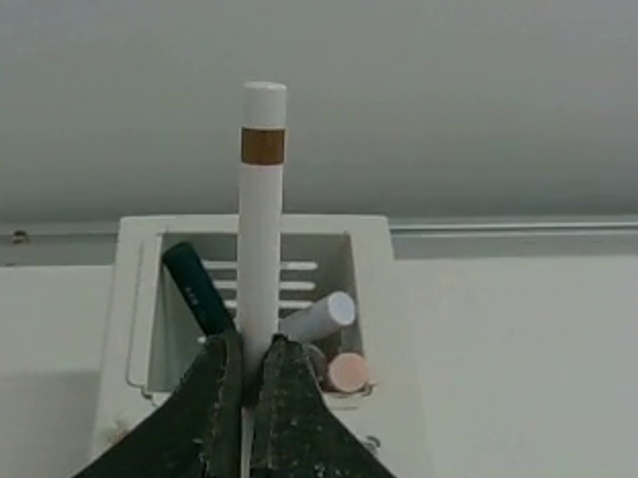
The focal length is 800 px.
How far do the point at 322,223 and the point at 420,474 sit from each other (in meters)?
0.112

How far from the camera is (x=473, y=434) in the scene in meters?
0.405

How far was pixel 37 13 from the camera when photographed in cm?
43.7

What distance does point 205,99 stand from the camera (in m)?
0.481

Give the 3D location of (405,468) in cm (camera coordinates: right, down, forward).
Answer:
(2.7, 7.2, 24.9)

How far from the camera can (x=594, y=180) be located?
21.47 inches

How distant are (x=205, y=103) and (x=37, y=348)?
173mm

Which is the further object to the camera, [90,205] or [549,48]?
[90,205]

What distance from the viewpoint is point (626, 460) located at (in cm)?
39.8

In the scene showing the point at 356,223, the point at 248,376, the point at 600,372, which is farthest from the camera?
the point at 600,372

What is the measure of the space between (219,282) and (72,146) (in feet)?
0.700

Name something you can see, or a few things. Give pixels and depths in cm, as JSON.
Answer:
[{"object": "white stick", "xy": [262, 205], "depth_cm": 13.3}, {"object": "peach-tipped stick", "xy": [348, 372], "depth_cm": 26.2}, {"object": "dark stick", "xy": [195, 287], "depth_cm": 30.5}, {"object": "pale stick", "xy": [322, 317], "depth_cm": 29.0}, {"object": "white slatted box", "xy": [138, 317], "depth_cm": 28.3}]

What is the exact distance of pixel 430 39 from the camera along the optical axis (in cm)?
46.6

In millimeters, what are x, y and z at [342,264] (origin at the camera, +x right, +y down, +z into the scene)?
(9, 10, 323)

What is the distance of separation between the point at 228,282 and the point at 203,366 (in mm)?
209

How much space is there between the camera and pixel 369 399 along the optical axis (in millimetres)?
265

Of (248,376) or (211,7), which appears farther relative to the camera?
(211,7)

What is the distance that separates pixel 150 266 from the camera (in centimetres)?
29.9
